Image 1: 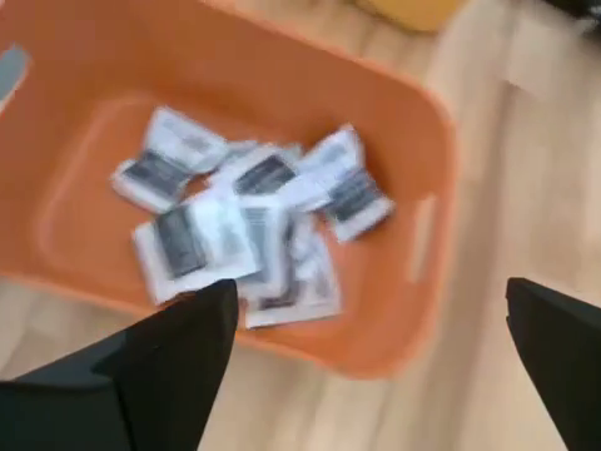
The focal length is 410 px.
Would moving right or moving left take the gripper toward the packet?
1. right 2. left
2
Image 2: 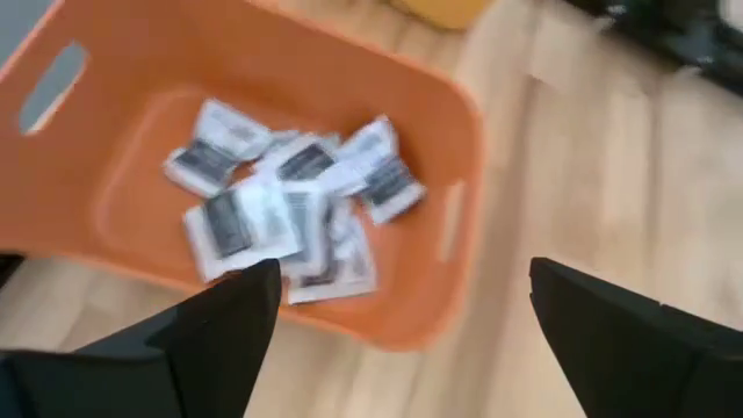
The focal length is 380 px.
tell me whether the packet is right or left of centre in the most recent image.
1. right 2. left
2
